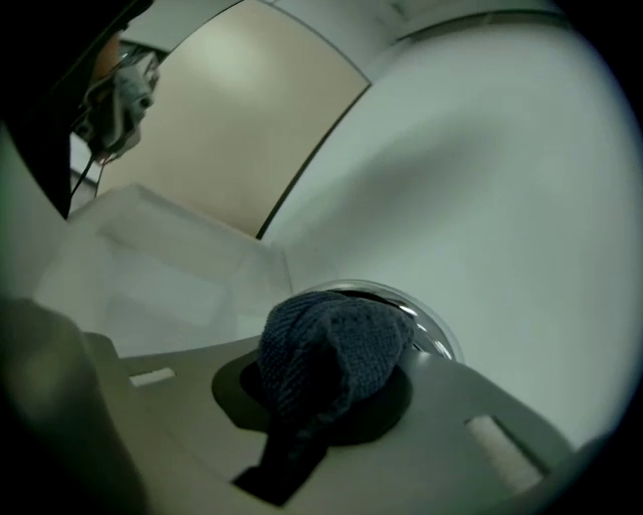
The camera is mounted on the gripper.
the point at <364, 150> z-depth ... 369 millimetres
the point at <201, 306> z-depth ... 270 millimetres
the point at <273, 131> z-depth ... 568 millimetres
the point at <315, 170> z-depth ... 558 millimetres
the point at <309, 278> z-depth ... 334 millimetres
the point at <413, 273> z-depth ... 180 millimetres
